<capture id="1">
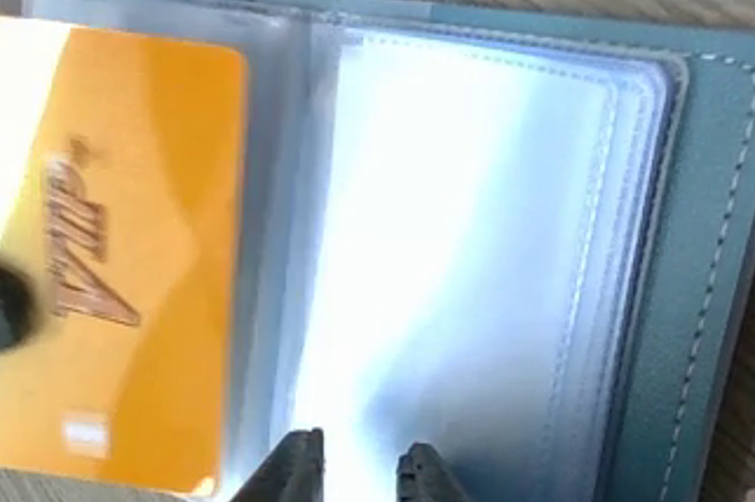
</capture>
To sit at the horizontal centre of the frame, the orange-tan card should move right.
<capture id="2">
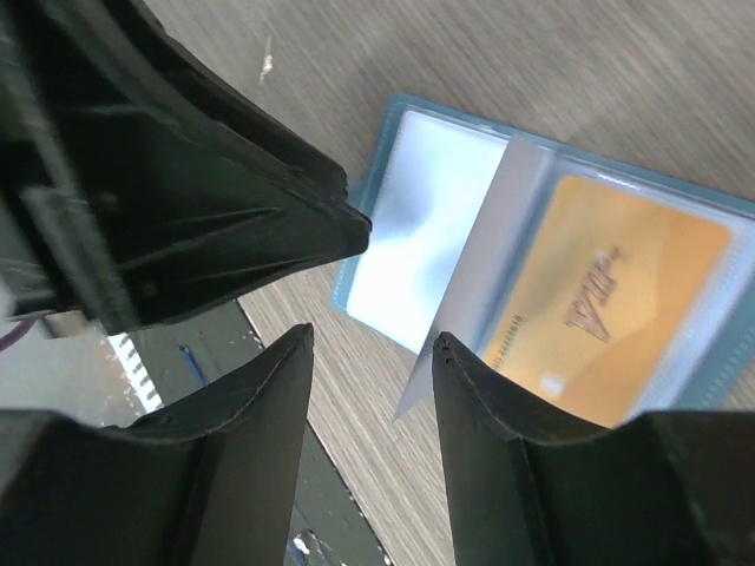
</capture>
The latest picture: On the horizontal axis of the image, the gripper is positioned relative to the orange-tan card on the left.
